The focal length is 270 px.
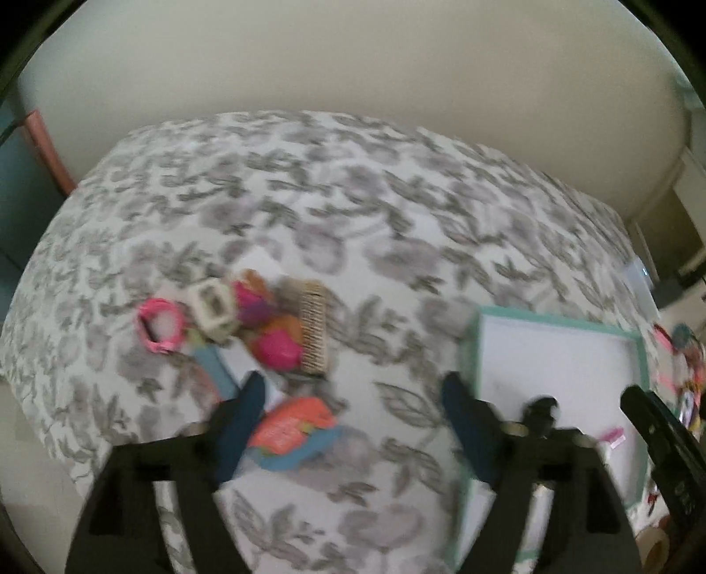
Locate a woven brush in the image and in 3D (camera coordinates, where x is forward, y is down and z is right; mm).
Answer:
(313, 326), at (213, 19, -30)

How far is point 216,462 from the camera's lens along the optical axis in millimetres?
63

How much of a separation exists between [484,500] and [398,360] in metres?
0.152

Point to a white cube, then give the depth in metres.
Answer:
(212,313), 0.208 metres

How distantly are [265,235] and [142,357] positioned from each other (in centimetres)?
18.6

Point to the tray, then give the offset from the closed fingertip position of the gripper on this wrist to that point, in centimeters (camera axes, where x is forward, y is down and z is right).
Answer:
(556, 320), offset (8.4, -1.8, 20.4)

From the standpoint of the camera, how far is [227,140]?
37.0cm

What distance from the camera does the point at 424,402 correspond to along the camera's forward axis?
20.8 cm

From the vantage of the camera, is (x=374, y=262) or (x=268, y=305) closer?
(x=268, y=305)

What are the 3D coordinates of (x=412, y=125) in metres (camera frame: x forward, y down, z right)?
(0.392, -0.310, 0.105)

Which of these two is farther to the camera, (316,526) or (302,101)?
(302,101)

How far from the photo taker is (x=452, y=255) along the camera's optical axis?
0.881 ft

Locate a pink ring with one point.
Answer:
(159, 326)

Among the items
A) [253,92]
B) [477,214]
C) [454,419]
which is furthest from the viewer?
[253,92]

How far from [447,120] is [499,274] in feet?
1.054

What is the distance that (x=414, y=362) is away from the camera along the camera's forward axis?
0.223 metres

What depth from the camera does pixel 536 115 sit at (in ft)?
1.019

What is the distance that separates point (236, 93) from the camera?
40.2 centimetres

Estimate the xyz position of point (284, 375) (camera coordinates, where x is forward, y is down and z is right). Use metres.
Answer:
(0.214, 0.060, -0.055)

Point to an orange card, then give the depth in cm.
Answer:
[291, 428], 17.7 cm

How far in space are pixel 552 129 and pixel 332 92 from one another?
0.418 metres

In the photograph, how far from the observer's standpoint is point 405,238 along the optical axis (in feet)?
0.905
